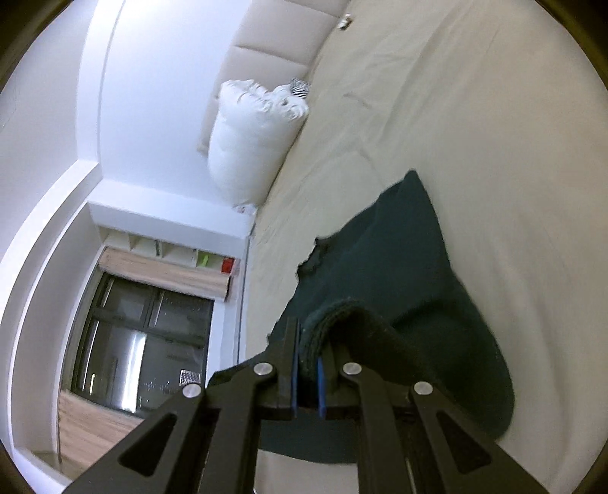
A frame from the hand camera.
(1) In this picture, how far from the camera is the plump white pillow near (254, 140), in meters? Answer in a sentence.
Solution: Along the camera's viewing axis, the plump white pillow near (254, 140) is 0.908 m out.
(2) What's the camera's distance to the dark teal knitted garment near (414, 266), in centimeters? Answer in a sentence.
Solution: The depth of the dark teal knitted garment near (414, 266) is 19.3 cm.
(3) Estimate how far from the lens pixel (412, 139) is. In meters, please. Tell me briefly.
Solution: Pixel (412, 139) appears at a camera distance of 0.232 m.
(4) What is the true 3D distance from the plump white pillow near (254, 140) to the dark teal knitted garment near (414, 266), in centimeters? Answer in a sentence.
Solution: The plump white pillow near (254, 140) and the dark teal knitted garment near (414, 266) sit about 94.8 cm from each other.
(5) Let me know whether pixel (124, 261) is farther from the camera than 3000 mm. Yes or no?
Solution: No
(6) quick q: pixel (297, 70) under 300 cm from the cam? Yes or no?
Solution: Yes
